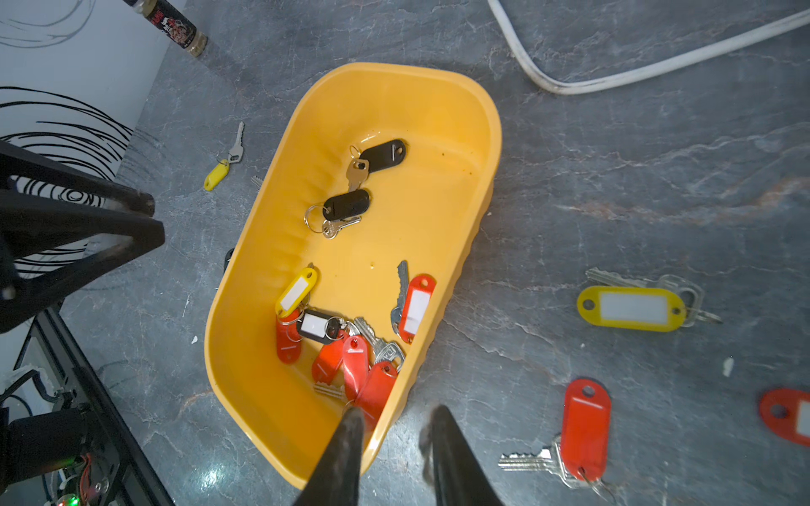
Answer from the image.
Along the approach vector, what's the offset from the TCP to the yellow tag located at (217, 174)? In m, please.
Answer: 0.296 m
Do you know how far the fingertips are from the plain red tag located at (586, 415)? In m, please.
Answer: 0.130 m
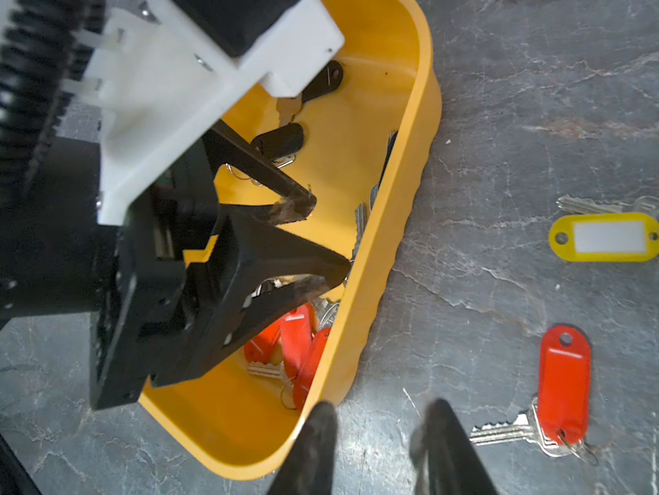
Along the approach vector, what's the offset from the TCP to the yellow-tagged key? In m, please.
Answer: 0.094 m
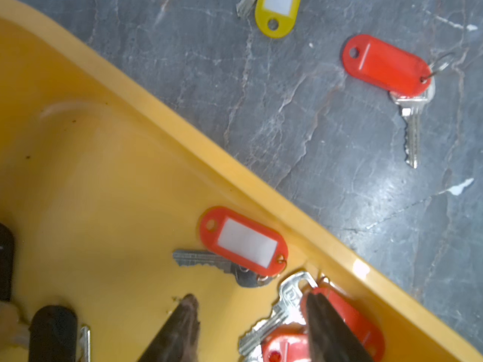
Along the approach vector, what's the offset from the TCP to the red-tagged key located at (381, 64)? In m, please.
Answer: 0.081 m
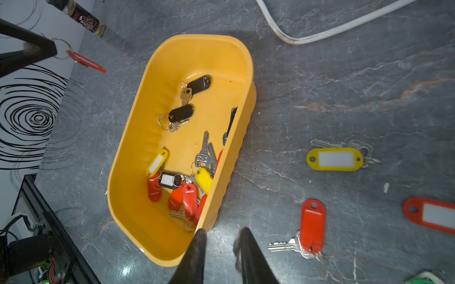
Along the approach vector, what's the offset from the TCP to the yellow tag located at (204, 180)? In m, please.
Answer: 0.113 m
